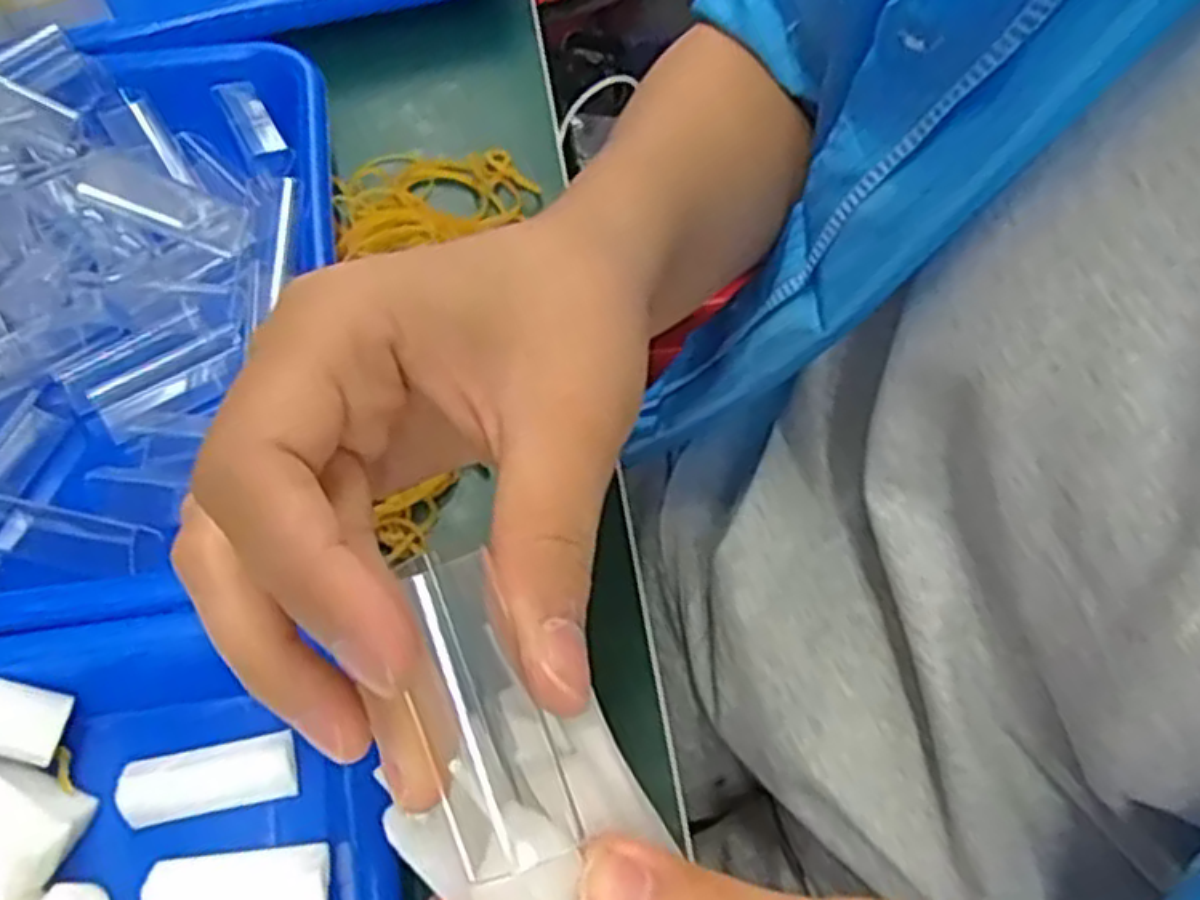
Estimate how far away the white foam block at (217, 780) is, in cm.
27.8
